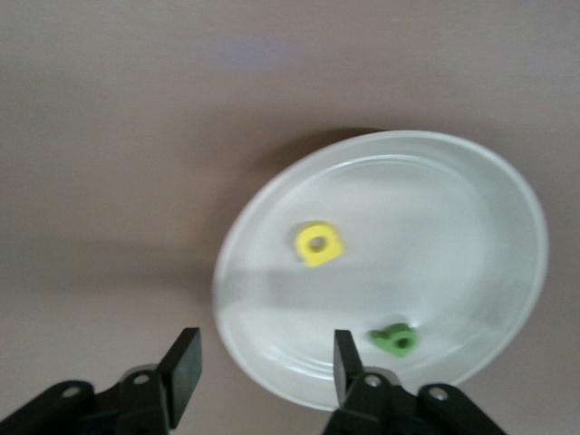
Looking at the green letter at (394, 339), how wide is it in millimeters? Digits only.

30

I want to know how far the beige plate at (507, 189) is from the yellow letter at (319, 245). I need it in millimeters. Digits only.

110

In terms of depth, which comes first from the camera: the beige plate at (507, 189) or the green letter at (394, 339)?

beige plate

